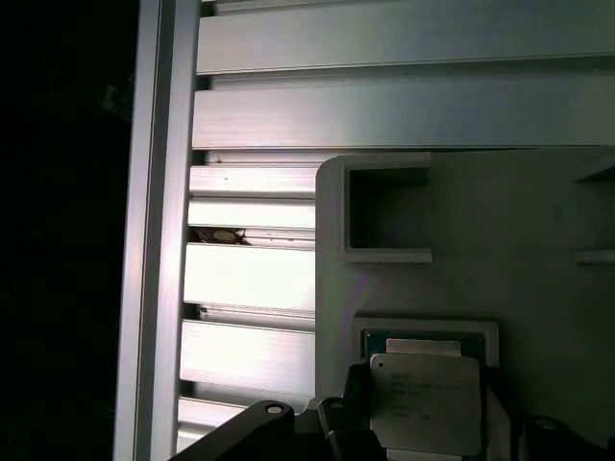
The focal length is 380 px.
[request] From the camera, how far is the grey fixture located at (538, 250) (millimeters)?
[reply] ~153 millimeters.
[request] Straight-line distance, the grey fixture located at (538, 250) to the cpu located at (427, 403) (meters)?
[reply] ~0.076 meters.
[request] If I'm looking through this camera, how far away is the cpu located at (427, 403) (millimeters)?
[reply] ~148 millimeters.
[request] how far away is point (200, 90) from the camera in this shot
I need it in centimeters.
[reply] ~19.4 centimeters.
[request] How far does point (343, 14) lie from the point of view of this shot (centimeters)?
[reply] ~18.1 centimeters.
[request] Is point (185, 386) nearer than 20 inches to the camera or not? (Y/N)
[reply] Y.
